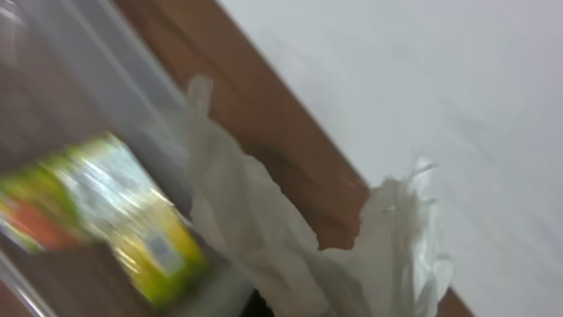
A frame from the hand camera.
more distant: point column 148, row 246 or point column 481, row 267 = point column 481, row 267
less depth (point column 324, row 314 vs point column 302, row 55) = point column 324, row 314
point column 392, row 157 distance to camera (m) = 0.419
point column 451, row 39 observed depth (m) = 0.320
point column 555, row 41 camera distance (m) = 0.277
